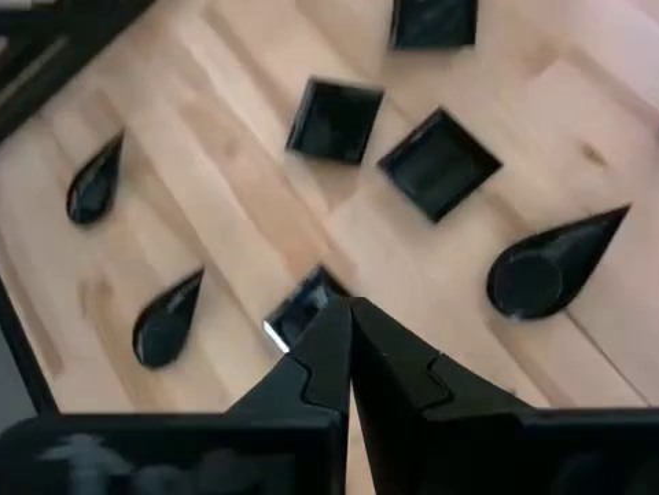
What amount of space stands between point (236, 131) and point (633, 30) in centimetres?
29.8

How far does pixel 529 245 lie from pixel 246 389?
22.3 centimetres

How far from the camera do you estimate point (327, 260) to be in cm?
33.6

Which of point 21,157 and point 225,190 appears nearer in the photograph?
point 225,190

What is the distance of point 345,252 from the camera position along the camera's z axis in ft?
1.09

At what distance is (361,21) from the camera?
363 millimetres

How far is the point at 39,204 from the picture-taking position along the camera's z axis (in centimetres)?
41.5

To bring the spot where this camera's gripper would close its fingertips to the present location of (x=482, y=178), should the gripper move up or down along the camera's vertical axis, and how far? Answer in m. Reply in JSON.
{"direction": "up", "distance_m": 0.064}

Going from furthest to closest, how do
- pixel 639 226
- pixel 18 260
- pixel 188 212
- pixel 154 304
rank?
pixel 18 260 > pixel 188 212 > pixel 154 304 > pixel 639 226

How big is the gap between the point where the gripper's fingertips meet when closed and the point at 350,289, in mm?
218

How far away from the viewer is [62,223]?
1.327 ft

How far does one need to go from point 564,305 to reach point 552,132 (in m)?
0.12

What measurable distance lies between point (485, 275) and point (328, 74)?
0.652 feet

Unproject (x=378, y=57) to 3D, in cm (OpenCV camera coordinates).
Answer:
(3.8, -15.1, 35.4)

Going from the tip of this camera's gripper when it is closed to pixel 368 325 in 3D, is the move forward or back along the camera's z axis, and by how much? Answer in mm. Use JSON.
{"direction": "back", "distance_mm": 20}

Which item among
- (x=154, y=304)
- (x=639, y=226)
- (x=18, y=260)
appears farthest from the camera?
(x=18, y=260)

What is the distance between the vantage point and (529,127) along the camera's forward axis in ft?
1.04

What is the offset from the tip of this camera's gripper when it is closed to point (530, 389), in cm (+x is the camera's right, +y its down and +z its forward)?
(12.0, 7.2, 17.8)

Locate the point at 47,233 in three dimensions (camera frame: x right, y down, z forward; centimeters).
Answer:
(-26.3, -1.3, 40.7)

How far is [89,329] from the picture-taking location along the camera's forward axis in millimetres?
377

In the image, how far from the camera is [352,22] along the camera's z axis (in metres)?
0.36

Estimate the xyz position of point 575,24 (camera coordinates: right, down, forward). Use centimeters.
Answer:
(17.5, -15.9, 32.0)

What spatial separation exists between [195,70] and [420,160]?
0.22 metres

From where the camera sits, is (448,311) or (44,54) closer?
(448,311)

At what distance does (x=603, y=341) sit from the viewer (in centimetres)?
28.3

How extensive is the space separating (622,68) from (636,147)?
0.06 m

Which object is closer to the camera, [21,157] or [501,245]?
[501,245]
